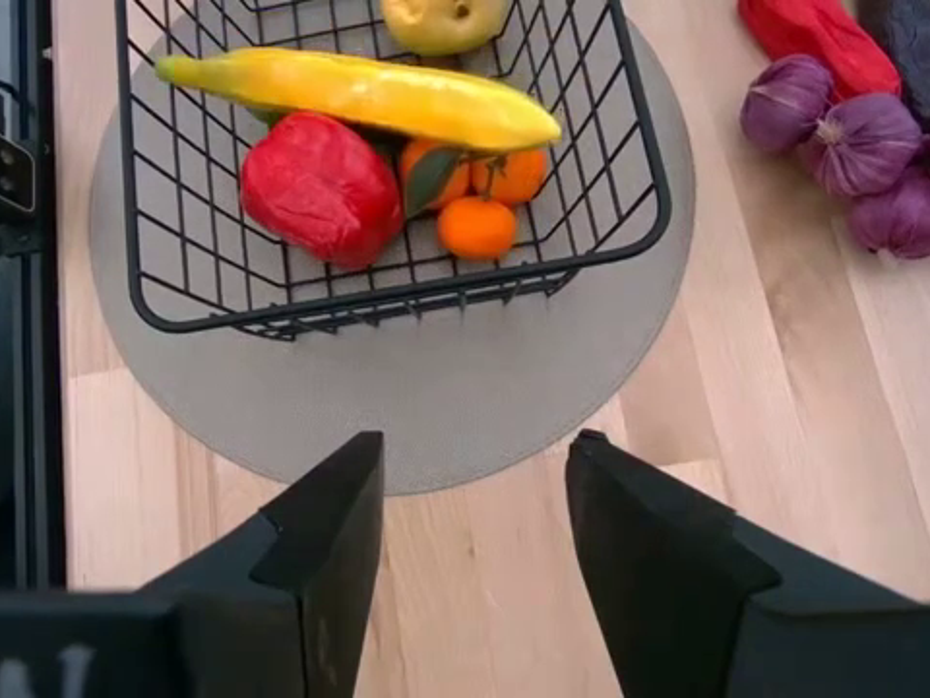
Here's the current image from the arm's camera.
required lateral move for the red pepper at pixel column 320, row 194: Left
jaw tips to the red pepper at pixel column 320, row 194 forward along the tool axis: 22.8 cm
